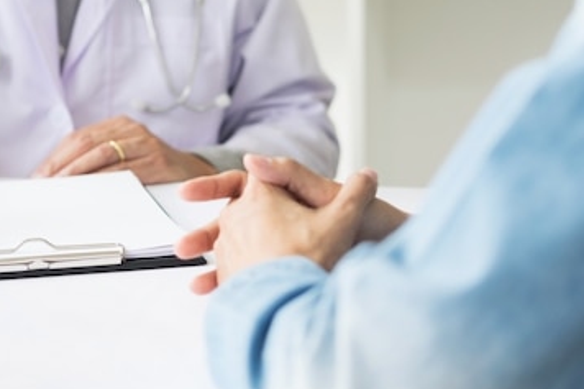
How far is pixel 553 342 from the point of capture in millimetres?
556

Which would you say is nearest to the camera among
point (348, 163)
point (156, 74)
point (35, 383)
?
point (35, 383)

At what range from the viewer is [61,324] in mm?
999

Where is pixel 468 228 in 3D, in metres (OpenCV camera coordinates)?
(0.07, 0.01, 0.56)

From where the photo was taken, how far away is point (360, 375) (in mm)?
585

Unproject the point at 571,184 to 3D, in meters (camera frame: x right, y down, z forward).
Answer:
(0.10, 0.00, 0.54)

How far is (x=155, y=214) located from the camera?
1261 mm

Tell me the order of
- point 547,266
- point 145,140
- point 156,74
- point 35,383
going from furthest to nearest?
point 156,74
point 145,140
point 35,383
point 547,266

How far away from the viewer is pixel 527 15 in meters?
3.04

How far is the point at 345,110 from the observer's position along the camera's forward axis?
10.3ft

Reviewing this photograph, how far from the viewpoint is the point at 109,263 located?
3.73 ft

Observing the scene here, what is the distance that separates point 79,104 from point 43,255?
0.70 metres

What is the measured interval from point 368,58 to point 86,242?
5.50 feet

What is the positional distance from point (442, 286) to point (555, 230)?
5 cm

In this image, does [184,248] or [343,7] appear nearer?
[184,248]

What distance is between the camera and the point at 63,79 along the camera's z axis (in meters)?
1.79

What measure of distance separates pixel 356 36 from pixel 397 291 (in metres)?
2.17

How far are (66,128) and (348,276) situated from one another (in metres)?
1.19

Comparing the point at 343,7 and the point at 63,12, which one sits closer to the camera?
the point at 63,12

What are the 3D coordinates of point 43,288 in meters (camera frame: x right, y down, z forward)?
(-0.19, 0.07, 1.09)

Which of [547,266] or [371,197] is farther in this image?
[371,197]

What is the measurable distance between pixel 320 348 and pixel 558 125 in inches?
5.7

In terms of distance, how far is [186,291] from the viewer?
108 centimetres
